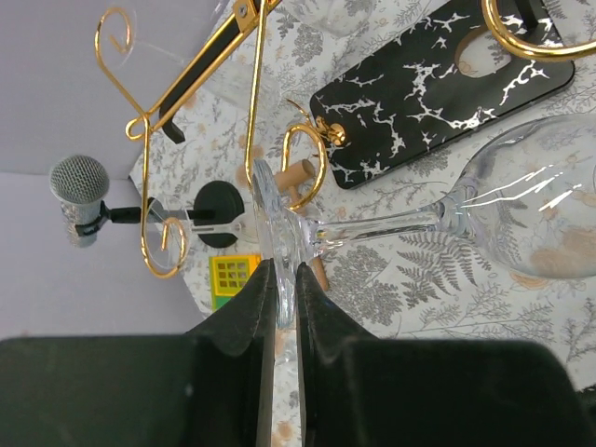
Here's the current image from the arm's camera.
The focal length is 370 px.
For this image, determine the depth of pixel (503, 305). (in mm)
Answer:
383 mm
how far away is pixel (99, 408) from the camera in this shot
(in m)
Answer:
0.030 m
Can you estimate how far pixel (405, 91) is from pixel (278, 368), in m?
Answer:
0.430 m
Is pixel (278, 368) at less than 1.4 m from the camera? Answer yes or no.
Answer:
Yes
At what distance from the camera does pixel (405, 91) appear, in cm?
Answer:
41.6 cm
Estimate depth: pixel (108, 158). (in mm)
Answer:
742 mm
